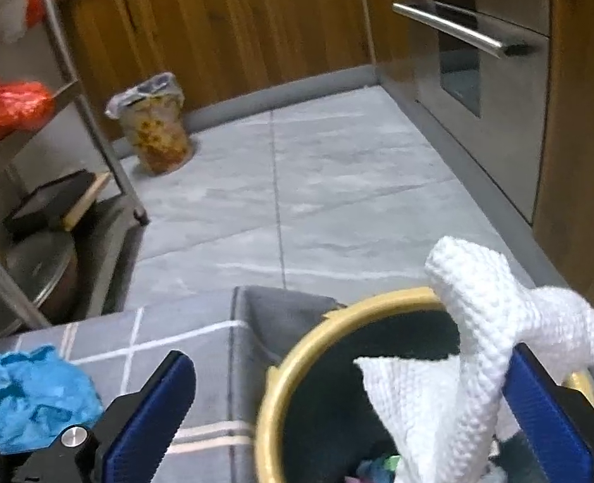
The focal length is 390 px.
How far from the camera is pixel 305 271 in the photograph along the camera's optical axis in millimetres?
782

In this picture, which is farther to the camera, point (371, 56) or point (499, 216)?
point (371, 56)

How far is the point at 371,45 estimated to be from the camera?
4.452 ft

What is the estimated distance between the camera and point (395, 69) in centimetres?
114.6

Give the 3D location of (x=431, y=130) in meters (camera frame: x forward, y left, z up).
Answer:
(0.984, -0.358, 0.304)

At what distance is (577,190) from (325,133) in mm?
928

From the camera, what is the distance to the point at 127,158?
5.089 feet

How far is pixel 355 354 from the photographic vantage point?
0.348m

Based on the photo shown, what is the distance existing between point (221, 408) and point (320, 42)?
1.362 metres

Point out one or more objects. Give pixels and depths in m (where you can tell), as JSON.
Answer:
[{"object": "steel shelf rack", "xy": [52, 36]}, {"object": "white paper towel", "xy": [463, 396], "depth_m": 0.106}]

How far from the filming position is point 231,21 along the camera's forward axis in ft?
4.130

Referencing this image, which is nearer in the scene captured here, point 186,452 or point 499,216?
point 186,452

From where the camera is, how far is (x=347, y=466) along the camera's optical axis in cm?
40.8

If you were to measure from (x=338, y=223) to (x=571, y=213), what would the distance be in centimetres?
52.2

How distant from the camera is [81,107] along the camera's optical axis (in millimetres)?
845

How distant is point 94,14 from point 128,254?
0.954 meters

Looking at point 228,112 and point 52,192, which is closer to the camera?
point 52,192

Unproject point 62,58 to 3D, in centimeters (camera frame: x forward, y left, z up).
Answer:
(75.7, 59.3, 44.1)
